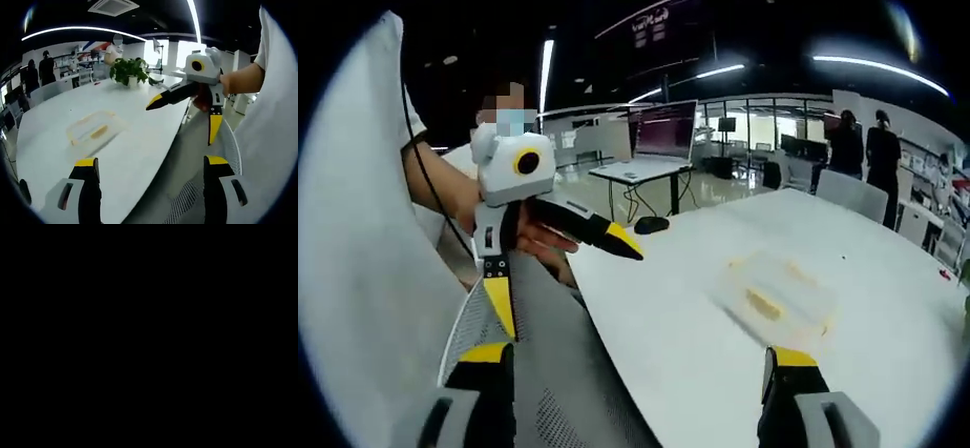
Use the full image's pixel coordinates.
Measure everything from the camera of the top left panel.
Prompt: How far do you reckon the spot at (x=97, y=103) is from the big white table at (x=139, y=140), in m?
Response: That's roughly 0.430 m.

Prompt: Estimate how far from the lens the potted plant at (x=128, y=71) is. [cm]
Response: 77.7 cm.

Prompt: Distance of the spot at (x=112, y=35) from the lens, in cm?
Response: Roughly 390.1 cm.

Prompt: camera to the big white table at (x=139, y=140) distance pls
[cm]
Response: Approximately 33.8 cm.

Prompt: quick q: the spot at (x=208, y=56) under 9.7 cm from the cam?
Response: no

